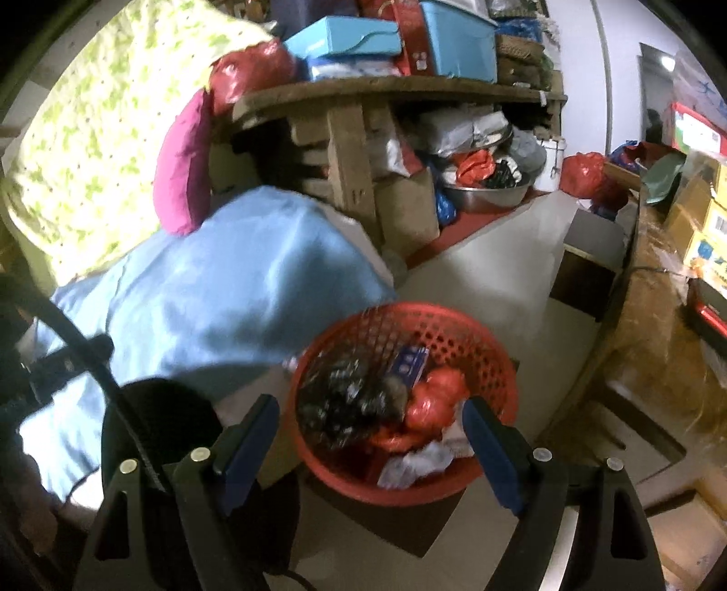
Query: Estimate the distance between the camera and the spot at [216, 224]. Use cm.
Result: 53.6
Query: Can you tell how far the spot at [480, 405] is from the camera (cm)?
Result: 9.9
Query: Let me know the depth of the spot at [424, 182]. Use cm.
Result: 91.3
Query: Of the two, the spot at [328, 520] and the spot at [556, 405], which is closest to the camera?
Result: spot at [328, 520]
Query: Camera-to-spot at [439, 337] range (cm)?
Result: 36.6
